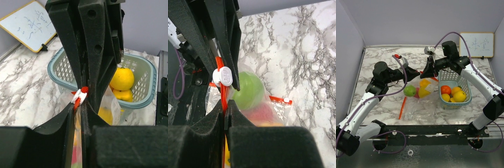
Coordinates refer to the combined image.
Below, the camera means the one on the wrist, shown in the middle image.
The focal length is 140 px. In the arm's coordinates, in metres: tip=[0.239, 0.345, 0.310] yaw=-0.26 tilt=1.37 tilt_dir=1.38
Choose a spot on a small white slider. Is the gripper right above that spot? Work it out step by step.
Small white slider: at (222, 77)
Going straight down, the gripper lands at: (258, 134)
Offset right in the image ~ 0.013 m, ignoring height (the point only appears left of the landing spot because of the viewpoint)
Offset up in the image ~ 0.002 m
Image right, in the arm's axes = (cos(yaw), sin(yaw)) = (cos(-0.26), sin(-0.26)) = (0.966, -0.257)
Image up, in the arm's axes = (-sin(yaw), cos(yaw)) = (0.257, 0.966)
Move = offset right * image right + offset up * image up = 0.013 * (0.966, -0.257) + 0.002 * (0.257, 0.966) = (0.013, -0.001) m
Target = tip + move = (0.239, 0.345) + (0.013, -0.001) = (0.252, 0.344) m
Length of the move = sqrt(0.013**2 + (-0.001)**2) = 0.013 m
Lined up (within 0.02 m)? 0.013 < 0.02, so yes
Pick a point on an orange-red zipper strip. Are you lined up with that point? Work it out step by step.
Orange-red zipper strip: at (223, 93)
Going straight down, the gripper lands at: (258, 134)
Offset right in the image ~ 0.009 m, ignoring height (the point only appears left of the landing spot because of the viewpoint)
Offset up in the image ~ -0.006 m, ignoring height (the point only appears above the landing spot because of the viewpoint)
Image right, in the arm's axes = (cos(yaw), sin(yaw)) = (cos(-0.26), sin(-0.26)) = (0.966, -0.257)
Image up, in the arm's axes = (-sin(yaw), cos(yaw)) = (0.257, 0.966)
Move = offset right * image right + offset up * image up = 0.009 * (0.966, -0.257) + (-0.006) * (0.257, 0.966) = (0.007, -0.008) m
Target = tip + move = (0.239, 0.345) + (0.007, -0.008) = (0.246, 0.337) m
Length of the move = sqrt(0.007**2 + (-0.008)**2) = 0.011 m
Lined up (within 0.02 m)? 0.011 < 0.02, so yes
